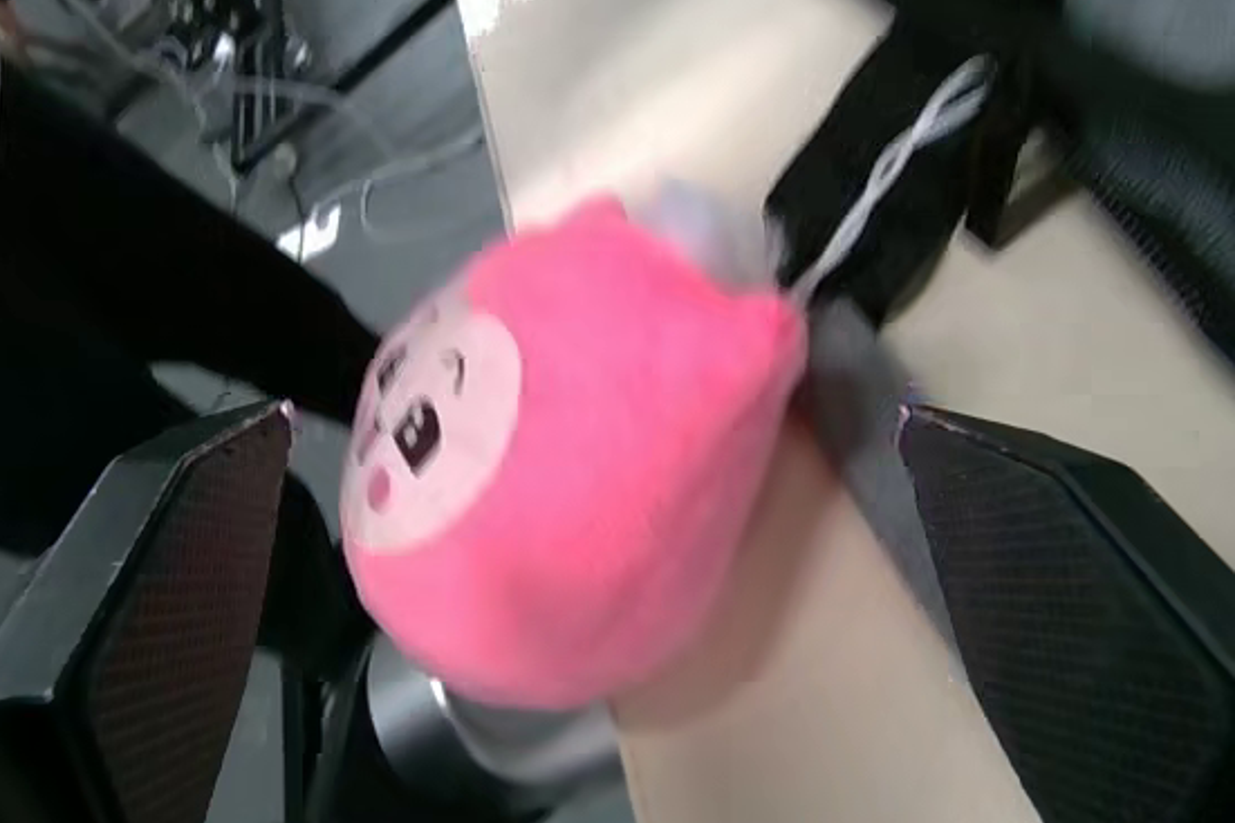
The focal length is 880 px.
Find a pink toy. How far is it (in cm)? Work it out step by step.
Location: (570, 415)
Edges: (462, 694), (642, 230)
Size in the image = √((642 − 462)² + (694 − 230)²) = 498 px
Actual size ≈ 8.3 cm
Depth = focal length × actual size / size in the image = 880 × 8.3 / 498 = 14.7 cm
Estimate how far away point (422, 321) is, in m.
0.171
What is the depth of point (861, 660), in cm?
13.6
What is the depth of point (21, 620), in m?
0.060
